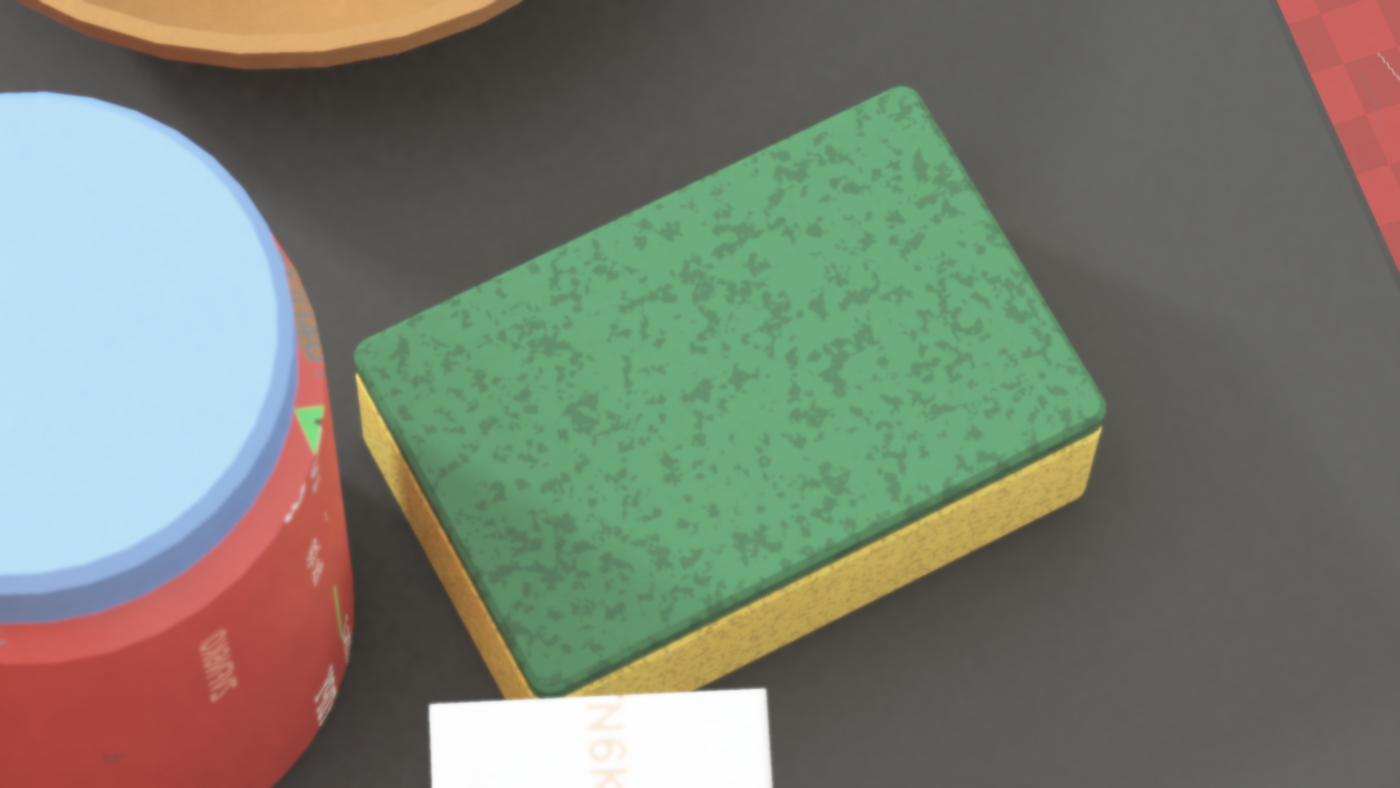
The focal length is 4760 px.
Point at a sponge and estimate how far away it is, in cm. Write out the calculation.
Position in the image: (730, 413)
Edge pixels: (432, 563), (1023, 267)
Apparent size = √((1023 - 432)² + (563 - 267)²) = 661 px
Real size ≈ 9.9 cm
Depth = focal length × real size / apparent size = 4760 × 9.9 / 661 = 71.3 cm
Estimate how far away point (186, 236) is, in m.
0.622
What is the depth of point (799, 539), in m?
0.693
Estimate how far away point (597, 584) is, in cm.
68.9
